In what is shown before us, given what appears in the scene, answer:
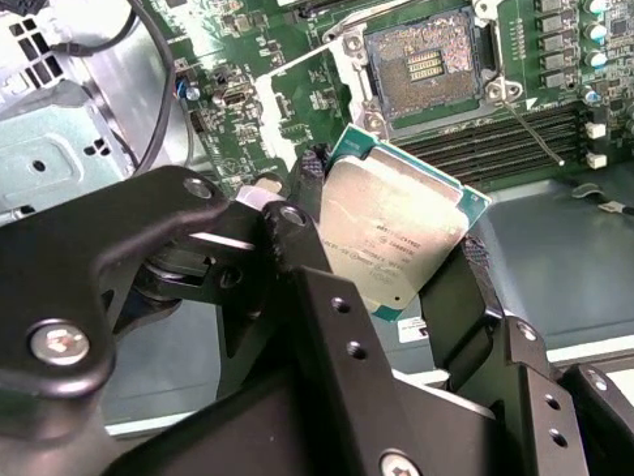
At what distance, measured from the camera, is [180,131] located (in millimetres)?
340

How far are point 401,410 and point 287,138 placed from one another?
0.876ft

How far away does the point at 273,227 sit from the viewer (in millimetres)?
110

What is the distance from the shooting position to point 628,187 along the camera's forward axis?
0.29 m

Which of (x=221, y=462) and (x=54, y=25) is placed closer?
(x=221, y=462)

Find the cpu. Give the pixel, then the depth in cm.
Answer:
(392, 232), 14.8 cm

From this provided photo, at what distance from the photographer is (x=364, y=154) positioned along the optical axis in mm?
148

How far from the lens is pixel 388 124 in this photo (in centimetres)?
31.0

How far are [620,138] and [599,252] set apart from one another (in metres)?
0.09

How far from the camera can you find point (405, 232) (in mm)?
147

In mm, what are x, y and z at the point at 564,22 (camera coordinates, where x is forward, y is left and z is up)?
(271, -133, 116)

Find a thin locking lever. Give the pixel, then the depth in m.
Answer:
(532, 128), 0.301 m

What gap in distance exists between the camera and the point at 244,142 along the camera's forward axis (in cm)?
32.7

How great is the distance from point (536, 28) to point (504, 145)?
6.8 cm

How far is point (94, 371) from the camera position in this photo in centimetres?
6.4

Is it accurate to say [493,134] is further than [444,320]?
Yes

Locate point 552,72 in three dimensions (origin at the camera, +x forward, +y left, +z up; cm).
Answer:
(28.4, -13.3, 9.3)

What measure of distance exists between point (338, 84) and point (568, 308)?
0.574 feet

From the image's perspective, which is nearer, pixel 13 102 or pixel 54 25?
pixel 13 102
